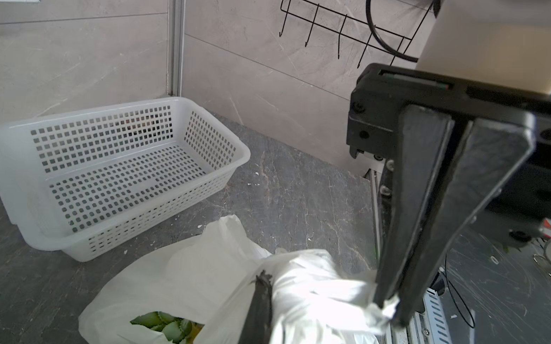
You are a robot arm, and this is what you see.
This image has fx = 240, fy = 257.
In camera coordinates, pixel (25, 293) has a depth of 12.4 inches.
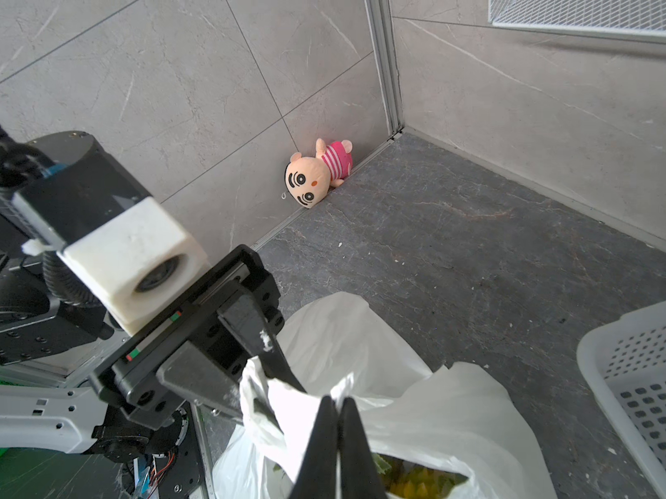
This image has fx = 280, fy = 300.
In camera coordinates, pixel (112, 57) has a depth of 17.7 inches.
